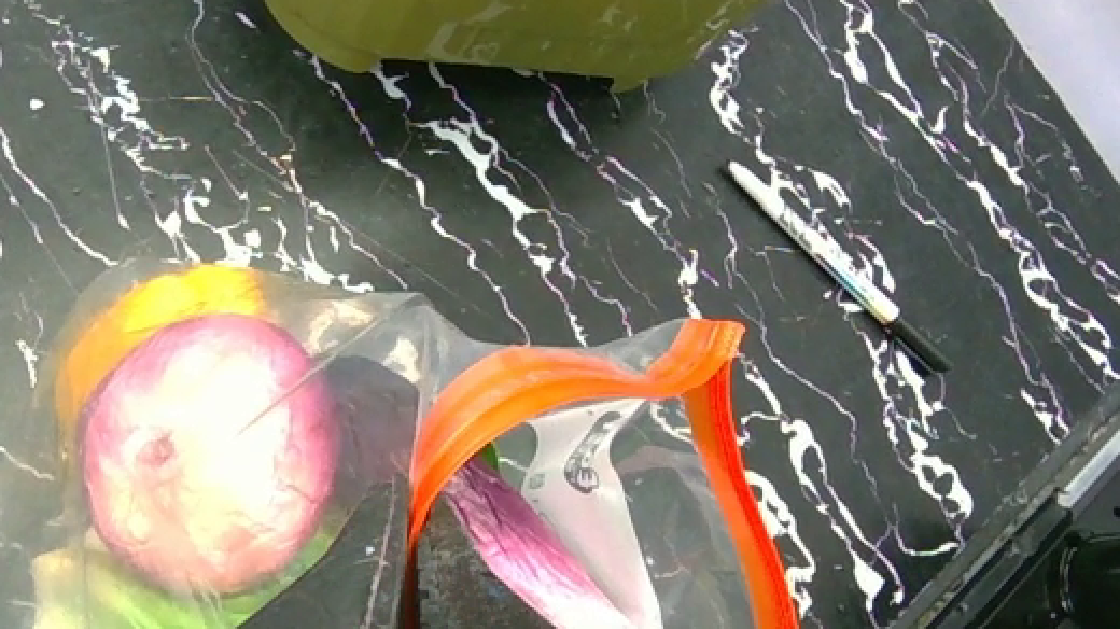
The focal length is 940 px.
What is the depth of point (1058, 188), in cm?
57.7
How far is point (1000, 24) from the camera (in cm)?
59.8
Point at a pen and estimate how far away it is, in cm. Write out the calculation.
Pixel: (804, 233)
Edge pixels: (731, 162), (944, 369)
Apparent size = sqrt((944 - 731)^2 + (369 - 162)^2) = 297 px
Physical size: about 16.3 cm
Distance from the camera = focal length * physical size / apparent size = 940 * 16.3 / 297 = 51.6 cm
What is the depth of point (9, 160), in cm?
37.4
